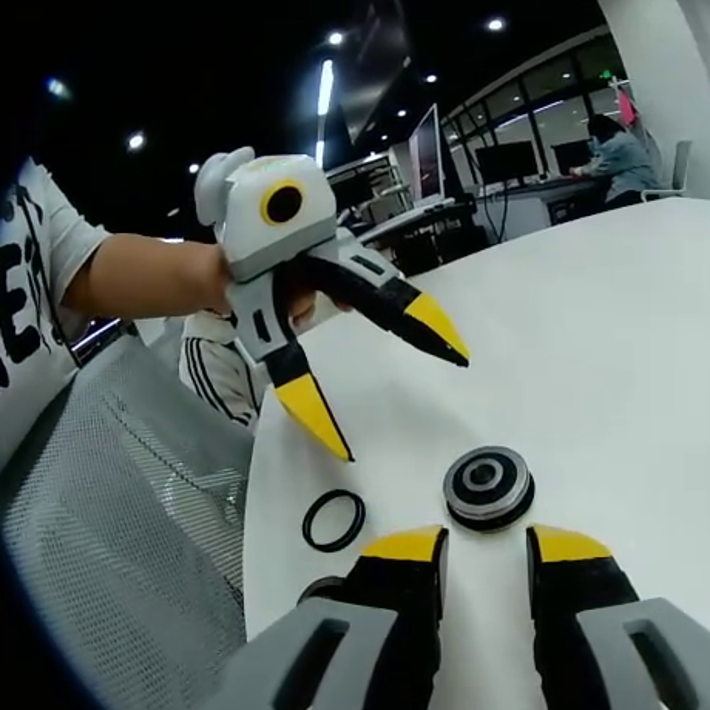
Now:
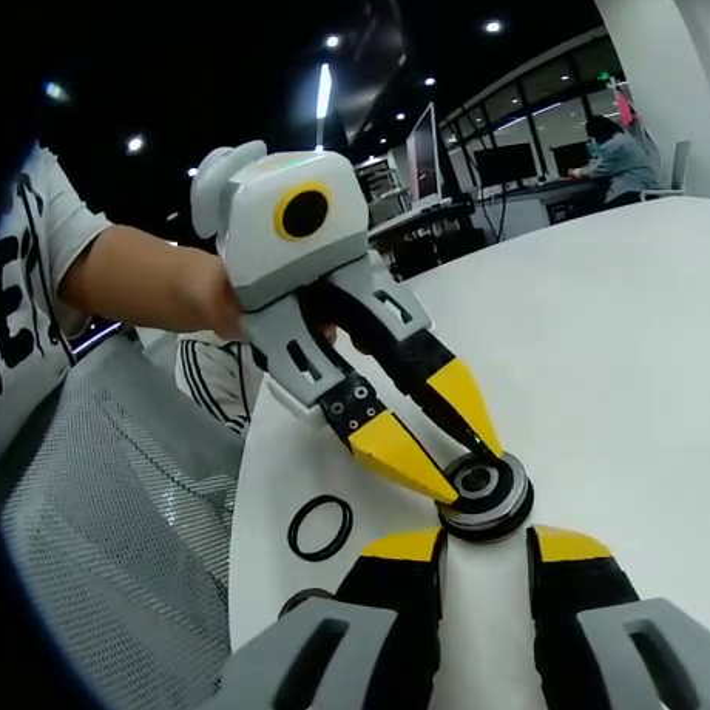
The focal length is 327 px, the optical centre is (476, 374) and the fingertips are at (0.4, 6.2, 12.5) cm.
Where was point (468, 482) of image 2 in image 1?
[474, 475]
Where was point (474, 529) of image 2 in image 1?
[479, 518]
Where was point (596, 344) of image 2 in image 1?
[597, 348]
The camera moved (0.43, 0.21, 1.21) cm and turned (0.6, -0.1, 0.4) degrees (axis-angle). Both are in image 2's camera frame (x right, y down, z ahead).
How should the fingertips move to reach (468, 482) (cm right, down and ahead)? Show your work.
Same point in image 1: (474, 475)
Lens distortion: small
Without the rotation = (474, 475) rotated by (-0.6, 0.1, -0.4) degrees = (475, 479)
Shift in x = 475 - 468 = 7 px, too small to triangulate
Estimated depth ≈ 13.6 cm
Right of the camera ≈ -0.4 cm
Down from the camera ≈ 4.7 cm
From the fingertips = (right, down, depth) - fingertips = (-0.4, 4.7, 13.6) - (0.4, 6.2, 12.5) = (-0.8, -1.5, 1.1) cm
Between the fingers? maybe
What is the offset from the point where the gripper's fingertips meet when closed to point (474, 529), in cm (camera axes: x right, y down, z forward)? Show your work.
Same point in image 1: (479, 518)
Lens distortion: small
Without the rotation = (479, 518) rotated by (-0.6, 0.1, -0.4) degrees = (481, 522)
Shift in x = 481 - 474 = 7 px, too small to triangulate
Estimated depth ≈ 12.3 cm
Right of the camera ≈ -0.1 cm
Down from the camera ≈ 6.3 cm
From the fingertips = (right, down, depth) - fingertips = (-0.1, 6.3, 12.3) - (0.4, 6.2, 12.5) = (-0.5, 0.1, -0.2) cm
Between the fingers? yes
